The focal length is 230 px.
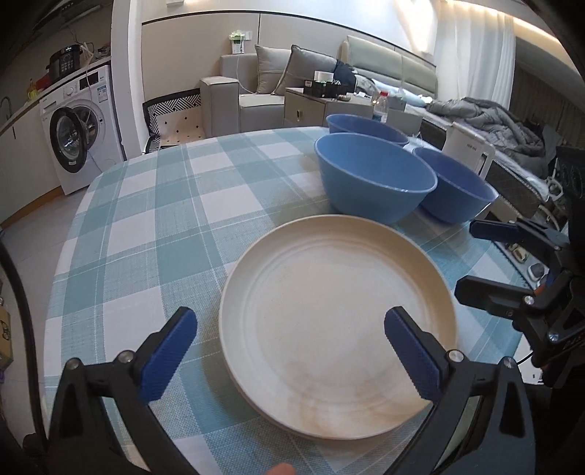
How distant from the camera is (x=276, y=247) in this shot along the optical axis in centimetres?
20.6

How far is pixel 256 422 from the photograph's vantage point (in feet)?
0.413

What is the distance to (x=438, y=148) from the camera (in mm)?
1322

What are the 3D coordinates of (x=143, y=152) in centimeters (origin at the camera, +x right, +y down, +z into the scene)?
(-106.1, -65.0, 127.3)

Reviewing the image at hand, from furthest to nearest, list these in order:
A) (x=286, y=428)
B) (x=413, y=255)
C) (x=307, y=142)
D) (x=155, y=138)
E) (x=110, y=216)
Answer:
(x=155, y=138), (x=307, y=142), (x=110, y=216), (x=413, y=255), (x=286, y=428)

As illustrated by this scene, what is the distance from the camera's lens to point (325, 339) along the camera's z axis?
170 mm

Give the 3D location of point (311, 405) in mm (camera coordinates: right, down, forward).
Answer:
(16, 117, 131)

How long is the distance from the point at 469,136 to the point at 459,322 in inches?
24.85

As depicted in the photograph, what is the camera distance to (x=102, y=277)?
19.4cm

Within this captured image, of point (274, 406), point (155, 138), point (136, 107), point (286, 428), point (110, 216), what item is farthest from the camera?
point (155, 138)

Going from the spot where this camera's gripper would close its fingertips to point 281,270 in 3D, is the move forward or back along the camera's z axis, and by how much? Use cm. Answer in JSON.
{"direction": "forward", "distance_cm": 7.5}

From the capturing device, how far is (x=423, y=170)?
0.268 metres

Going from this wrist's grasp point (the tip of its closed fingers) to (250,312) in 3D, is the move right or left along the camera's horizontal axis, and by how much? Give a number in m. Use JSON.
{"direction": "left", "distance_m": 0.033}

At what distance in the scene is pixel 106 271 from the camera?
20.2 cm

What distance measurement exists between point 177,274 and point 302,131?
19.82 inches

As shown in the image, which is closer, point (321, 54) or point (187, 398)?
point (187, 398)

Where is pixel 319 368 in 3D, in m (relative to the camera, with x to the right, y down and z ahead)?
(0.023, 0.098, 0.154)

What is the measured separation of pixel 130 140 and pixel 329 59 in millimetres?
1613

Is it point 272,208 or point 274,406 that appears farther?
point 272,208

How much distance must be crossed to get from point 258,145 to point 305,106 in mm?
659

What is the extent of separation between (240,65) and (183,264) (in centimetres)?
202.2

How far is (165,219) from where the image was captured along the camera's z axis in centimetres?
27.2

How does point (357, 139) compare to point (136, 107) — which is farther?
point (136, 107)

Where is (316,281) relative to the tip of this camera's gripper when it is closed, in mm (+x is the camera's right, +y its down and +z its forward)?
(24, 1, 74)

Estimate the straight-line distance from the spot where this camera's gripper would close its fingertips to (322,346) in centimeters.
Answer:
6.6

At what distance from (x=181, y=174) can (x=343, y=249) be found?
1.035 feet

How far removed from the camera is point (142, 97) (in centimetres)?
128.0
